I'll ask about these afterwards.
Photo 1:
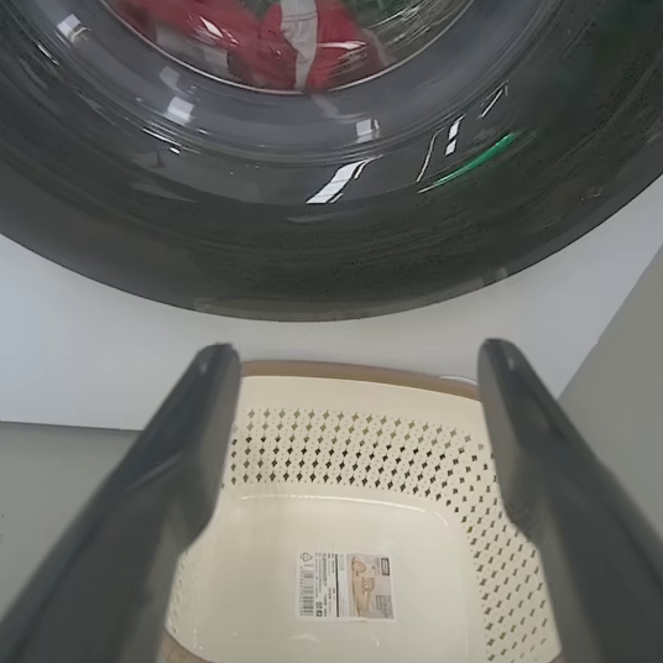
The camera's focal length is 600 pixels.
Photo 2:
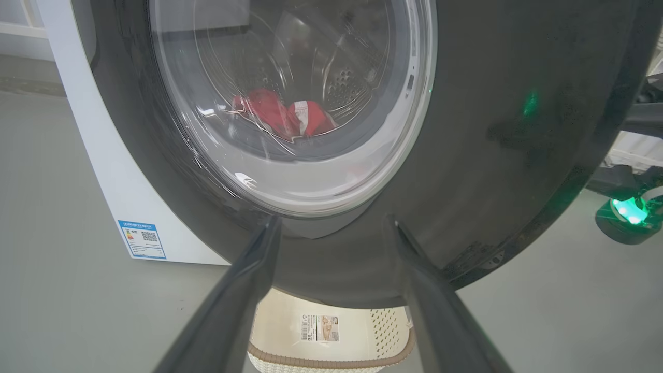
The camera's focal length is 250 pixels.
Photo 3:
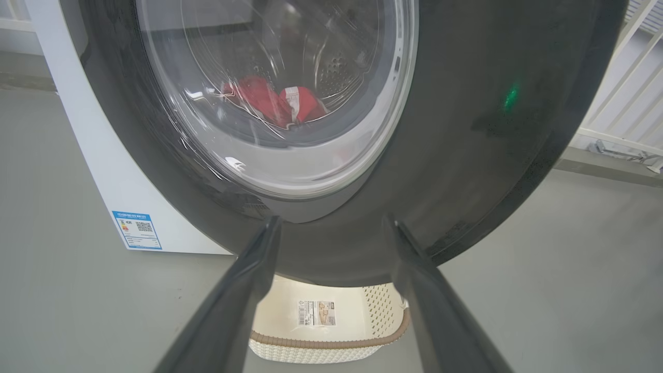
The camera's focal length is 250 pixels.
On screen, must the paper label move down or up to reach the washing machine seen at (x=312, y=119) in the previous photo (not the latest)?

up

